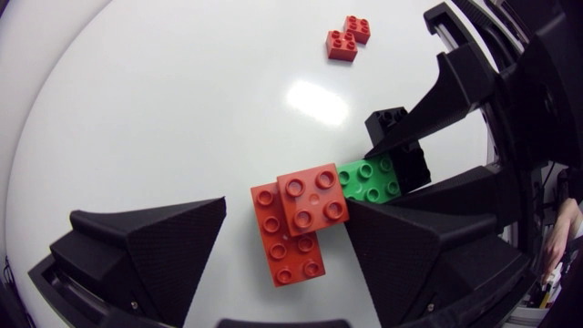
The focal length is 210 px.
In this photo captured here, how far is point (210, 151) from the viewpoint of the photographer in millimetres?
183

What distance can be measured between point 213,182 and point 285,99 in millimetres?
105

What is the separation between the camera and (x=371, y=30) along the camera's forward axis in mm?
243

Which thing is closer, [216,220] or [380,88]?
[216,220]

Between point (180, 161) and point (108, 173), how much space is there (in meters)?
0.10

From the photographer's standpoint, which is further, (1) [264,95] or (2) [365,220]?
(1) [264,95]

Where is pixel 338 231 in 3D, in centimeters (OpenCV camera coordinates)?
(4.9, 7.3, 16.5)

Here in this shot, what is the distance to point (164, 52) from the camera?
0.22 m

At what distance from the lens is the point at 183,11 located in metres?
0.25

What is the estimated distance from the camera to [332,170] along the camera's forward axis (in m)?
0.10

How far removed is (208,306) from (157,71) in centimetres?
26.6

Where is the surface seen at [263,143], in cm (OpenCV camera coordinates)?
(-1.7, -0.4, 18.7)

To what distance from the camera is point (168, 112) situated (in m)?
0.19

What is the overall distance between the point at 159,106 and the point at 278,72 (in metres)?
0.14

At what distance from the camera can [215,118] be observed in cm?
19.3

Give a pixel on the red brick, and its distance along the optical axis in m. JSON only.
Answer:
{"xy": [311, 193], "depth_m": 0.100}

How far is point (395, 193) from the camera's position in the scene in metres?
0.12

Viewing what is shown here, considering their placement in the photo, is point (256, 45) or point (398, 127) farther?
point (256, 45)
